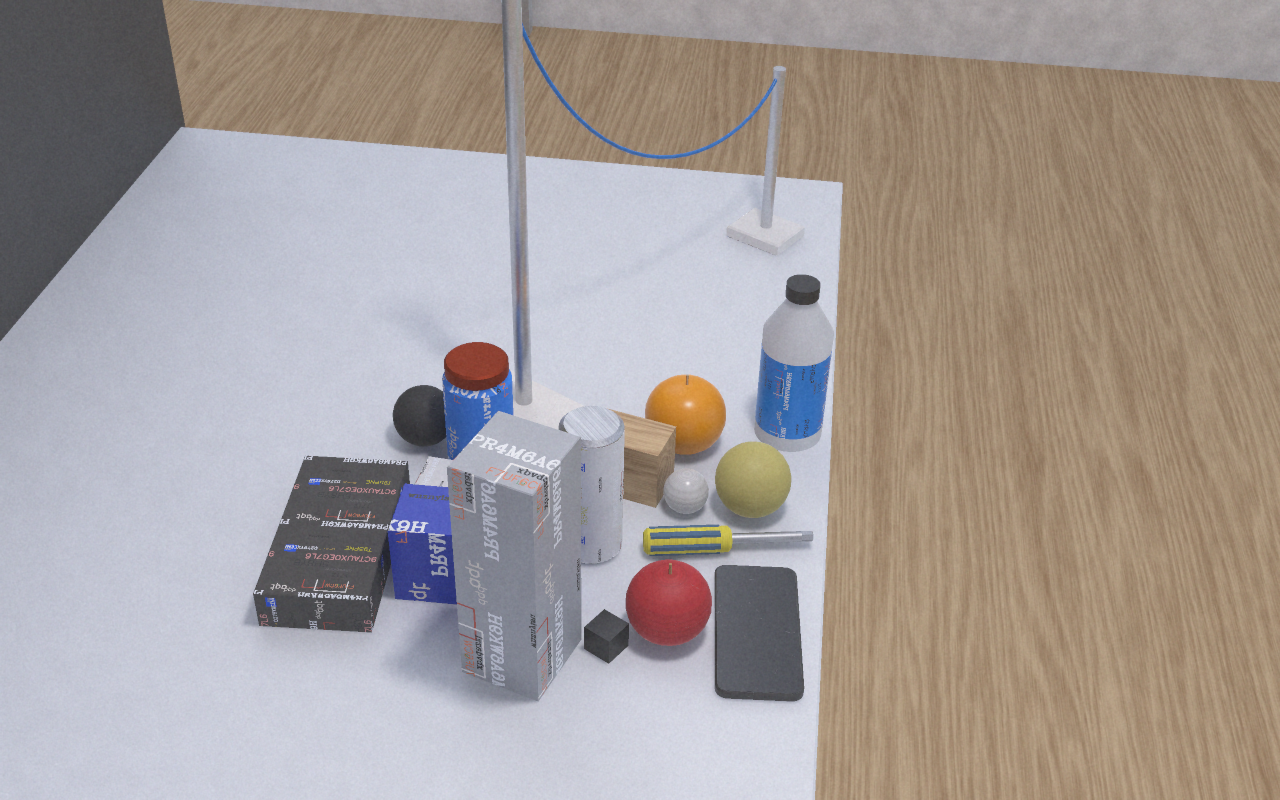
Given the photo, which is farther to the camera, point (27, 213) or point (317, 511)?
point (27, 213)

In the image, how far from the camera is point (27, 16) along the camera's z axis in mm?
1462

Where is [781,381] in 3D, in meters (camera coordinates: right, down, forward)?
(0.127, -0.017, 1.315)

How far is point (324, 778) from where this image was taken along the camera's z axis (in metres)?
1.052

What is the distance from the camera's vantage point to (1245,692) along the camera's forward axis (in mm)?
2290

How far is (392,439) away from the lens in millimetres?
1361

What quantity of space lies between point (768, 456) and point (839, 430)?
1566 millimetres

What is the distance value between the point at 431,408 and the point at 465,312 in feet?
0.770

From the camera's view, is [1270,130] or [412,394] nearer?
[412,394]

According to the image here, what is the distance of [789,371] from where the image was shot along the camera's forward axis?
1.305 metres

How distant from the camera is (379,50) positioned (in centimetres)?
412.4

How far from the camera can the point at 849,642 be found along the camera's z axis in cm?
235.6

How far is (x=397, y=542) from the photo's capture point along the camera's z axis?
1.156 metres

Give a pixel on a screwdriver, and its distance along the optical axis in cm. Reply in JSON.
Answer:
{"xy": [708, 539], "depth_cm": 123.3}

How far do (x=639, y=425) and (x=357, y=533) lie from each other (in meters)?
0.263

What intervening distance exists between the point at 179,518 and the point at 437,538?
26.8 centimetres

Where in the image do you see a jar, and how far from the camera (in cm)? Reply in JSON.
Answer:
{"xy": [474, 391], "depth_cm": 126.3}

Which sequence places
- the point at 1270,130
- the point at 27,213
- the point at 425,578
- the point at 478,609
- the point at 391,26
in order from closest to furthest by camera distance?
the point at 478,609 → the point at 425,578 → the point at 27,213 → the point at 1270,130 → the point at 391,26

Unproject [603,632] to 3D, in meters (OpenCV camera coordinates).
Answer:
(-0.028, 0.181, 1.138)
